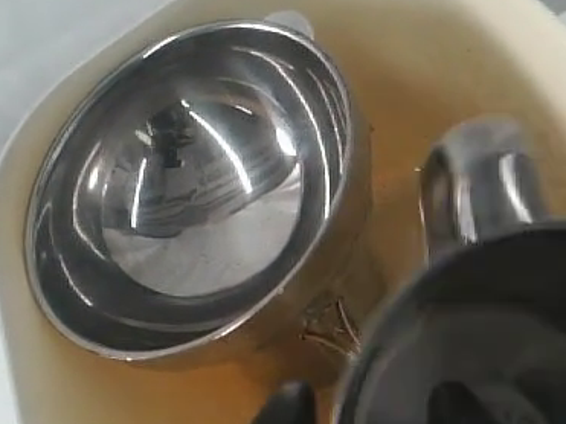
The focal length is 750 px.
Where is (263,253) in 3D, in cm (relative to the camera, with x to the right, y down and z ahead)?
(-0.6, 1.3, 23.7)

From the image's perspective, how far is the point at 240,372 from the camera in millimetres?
316

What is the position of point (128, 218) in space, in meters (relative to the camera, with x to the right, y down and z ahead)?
(-0.051, 0.002, 0.261)

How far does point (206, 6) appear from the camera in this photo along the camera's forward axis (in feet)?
0.918

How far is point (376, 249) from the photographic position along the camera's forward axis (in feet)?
1.130

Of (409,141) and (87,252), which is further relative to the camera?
(409,141)

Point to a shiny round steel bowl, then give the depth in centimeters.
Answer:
(182,195), 26.3 centimeters

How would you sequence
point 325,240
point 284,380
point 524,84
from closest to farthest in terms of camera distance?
1. point 325,240
2. point 524,84
3. point 284,380

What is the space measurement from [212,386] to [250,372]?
0.022 meters

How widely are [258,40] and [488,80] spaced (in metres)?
0.085

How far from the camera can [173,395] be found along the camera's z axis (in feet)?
0.896

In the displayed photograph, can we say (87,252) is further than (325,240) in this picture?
Yes

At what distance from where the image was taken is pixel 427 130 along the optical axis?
13.14 inches

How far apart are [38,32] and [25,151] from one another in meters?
0.195

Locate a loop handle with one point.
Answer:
[482, 183]

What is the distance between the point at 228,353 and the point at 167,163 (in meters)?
0.075

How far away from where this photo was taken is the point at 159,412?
0.855 ft

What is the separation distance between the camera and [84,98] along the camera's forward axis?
0.894 ft

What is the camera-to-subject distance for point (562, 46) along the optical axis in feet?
0.673
